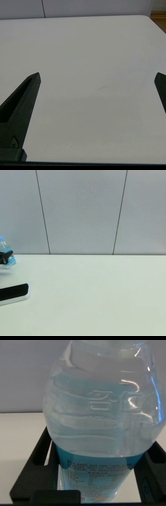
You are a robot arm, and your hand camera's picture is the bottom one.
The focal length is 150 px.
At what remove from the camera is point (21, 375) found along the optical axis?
0.196m

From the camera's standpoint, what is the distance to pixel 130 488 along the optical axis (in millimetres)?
168

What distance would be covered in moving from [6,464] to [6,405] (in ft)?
0.317

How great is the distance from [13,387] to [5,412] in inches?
2.13

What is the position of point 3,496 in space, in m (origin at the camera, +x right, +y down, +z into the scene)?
(-0.084, 0.078, 0.155)

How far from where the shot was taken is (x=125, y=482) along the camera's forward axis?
17.3cm

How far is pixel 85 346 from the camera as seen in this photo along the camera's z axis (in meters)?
0.181

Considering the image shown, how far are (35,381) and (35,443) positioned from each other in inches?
3.34

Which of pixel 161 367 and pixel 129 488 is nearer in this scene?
pixel 129 488

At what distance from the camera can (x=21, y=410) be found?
23.9 centimetres

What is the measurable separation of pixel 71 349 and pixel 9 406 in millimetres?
129

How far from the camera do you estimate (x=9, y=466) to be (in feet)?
0.581

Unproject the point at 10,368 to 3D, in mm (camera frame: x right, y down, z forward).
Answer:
(-92, -69, 189)

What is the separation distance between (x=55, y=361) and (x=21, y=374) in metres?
0.049

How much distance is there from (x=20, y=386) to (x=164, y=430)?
226 millimetres

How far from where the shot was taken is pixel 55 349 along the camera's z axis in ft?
0.578

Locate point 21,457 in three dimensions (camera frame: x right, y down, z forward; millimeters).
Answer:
(-77, 44, 187)

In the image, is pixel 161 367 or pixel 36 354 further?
pixel 161 367

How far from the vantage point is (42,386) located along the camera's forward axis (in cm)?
21.2

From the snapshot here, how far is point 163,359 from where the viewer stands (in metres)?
0.194
